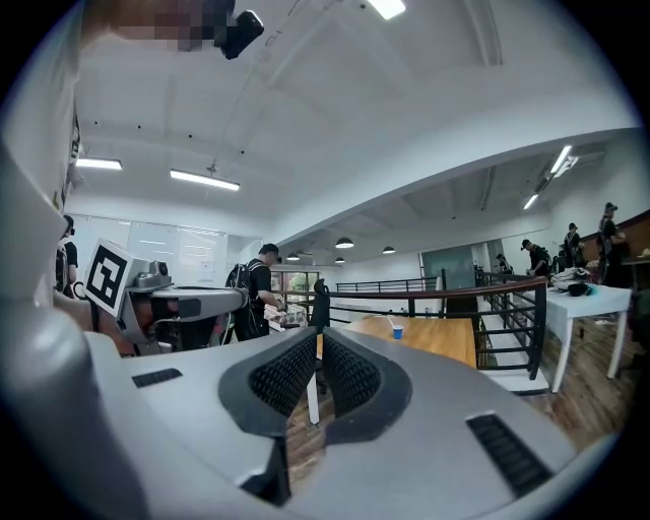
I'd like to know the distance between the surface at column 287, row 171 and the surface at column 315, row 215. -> About 1.56 meters.
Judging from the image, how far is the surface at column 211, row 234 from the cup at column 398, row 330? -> About 3.97 meters.
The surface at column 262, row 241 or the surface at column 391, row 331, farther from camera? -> The surface at column 262, row 241.
